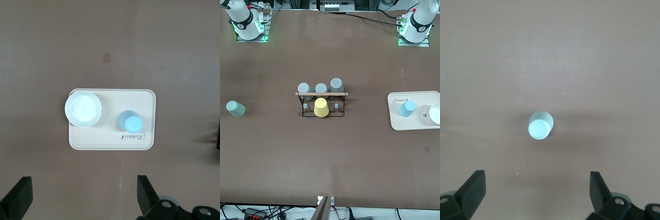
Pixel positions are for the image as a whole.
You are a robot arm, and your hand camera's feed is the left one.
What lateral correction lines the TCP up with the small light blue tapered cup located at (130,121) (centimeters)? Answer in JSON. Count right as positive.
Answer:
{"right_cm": 11.5}
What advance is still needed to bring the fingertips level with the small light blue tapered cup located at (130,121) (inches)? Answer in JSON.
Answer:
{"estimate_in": 15.3}
